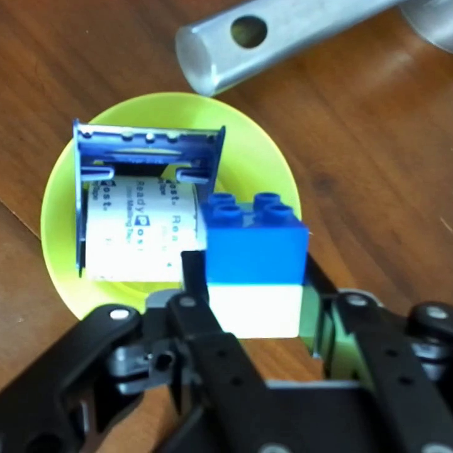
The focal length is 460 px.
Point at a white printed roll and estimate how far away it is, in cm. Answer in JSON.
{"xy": [141, 208], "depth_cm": 19.9}
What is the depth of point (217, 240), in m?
0.140
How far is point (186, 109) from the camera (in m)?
0.223
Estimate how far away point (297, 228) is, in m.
0.140
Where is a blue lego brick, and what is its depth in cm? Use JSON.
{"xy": [258, 234], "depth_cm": 14.0}
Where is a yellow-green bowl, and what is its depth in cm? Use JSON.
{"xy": [252, 172], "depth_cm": 23.6}
